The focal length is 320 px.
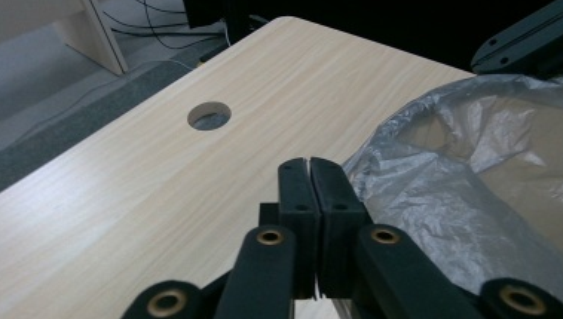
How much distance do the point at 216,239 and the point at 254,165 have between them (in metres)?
0.084

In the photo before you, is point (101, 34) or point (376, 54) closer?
point (376, 54)

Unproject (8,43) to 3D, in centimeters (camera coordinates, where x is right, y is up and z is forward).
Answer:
(-152.9, 64.8, 180.5)

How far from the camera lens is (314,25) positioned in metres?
0.496

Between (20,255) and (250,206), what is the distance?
19.2 centimetres

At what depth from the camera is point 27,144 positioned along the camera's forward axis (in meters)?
1.284

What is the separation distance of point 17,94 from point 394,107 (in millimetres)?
1795

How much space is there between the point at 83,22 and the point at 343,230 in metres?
1.762

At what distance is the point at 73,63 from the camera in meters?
1.665

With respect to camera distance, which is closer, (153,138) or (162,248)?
(162,248)

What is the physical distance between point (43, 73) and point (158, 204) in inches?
69.79

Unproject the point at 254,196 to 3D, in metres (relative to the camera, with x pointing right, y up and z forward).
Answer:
(-0.024, -0.034, 0.293)

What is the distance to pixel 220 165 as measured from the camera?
12.52 inches

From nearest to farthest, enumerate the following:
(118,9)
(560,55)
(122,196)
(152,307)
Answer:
(152,307), (560,55), (122,196), (118,9)

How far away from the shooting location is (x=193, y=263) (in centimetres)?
25.2

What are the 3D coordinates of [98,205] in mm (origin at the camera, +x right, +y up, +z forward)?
(-166, -42, 292)

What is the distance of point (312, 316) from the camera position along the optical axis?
22.3cm

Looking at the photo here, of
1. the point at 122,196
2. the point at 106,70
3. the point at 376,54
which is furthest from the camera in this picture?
the point at 106,70

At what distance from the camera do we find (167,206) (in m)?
0.288

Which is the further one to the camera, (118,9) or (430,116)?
(118,9)

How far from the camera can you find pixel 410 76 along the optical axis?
0.403m

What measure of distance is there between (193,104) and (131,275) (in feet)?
0.673

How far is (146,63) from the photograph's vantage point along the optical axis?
5.337ft
